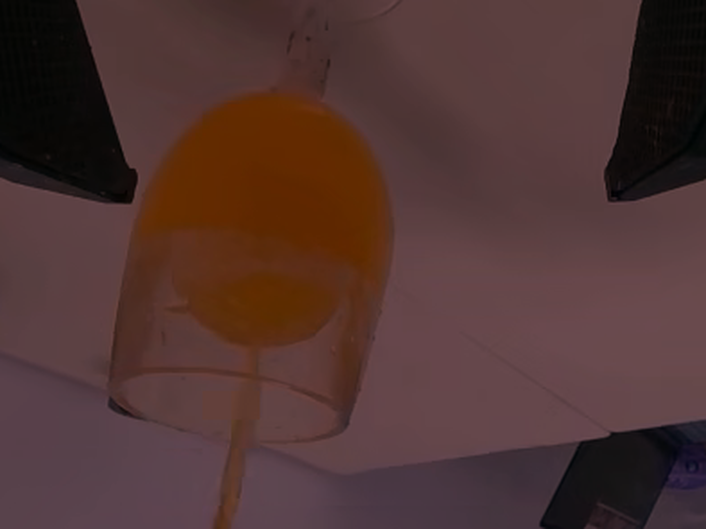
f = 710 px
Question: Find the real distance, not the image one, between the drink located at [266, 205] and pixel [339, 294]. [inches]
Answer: 1.1

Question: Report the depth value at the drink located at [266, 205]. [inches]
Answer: 6.7

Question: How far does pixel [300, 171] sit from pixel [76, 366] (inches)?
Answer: 23.3

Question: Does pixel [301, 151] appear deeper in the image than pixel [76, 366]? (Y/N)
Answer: N

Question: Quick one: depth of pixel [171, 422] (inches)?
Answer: 7.4

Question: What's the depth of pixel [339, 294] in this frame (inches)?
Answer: 6.8

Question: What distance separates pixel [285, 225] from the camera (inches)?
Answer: 6.7

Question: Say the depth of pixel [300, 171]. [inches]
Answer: 6.9

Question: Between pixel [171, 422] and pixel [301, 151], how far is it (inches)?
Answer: 3.0

